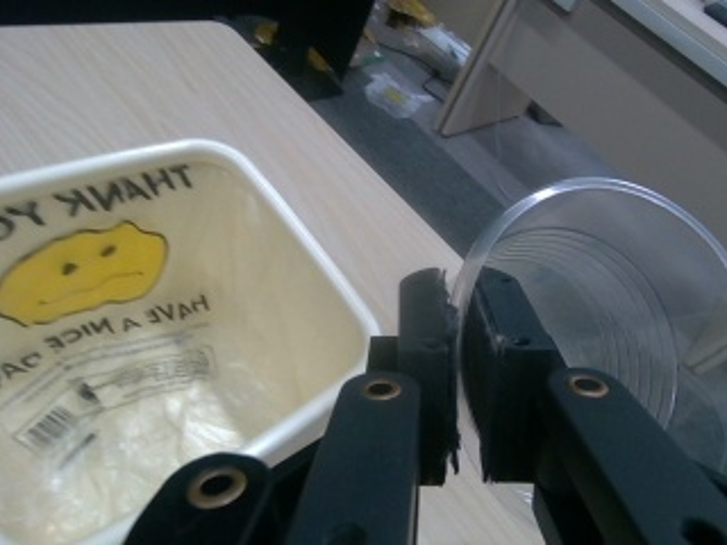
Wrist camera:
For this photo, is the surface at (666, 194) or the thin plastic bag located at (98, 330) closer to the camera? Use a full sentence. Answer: Of the surface at (666, 194) and the thin plastic bag located at (98, 330), the shallower in depth is the thin plastic bag located at (98, 330).
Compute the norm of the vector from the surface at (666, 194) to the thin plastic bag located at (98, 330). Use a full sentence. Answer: A straight line from the surface at (666, 194) to the thin plastic bag located at (98, 330) would be 1545 millimeters long.
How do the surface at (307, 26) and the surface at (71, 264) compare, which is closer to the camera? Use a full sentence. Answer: Between the surface at (307, 26) and the surface at (71, 264), the one more in the foreground is the surface at (71, 264).
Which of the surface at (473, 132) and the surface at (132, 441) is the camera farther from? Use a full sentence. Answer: As for the surface at (473, 132) and the surface at (132, 441), the farther away is the surface at (473, 132).
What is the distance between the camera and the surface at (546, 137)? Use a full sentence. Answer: The distance between the lens and the surface at (546, 137) is 2141 millimeters.
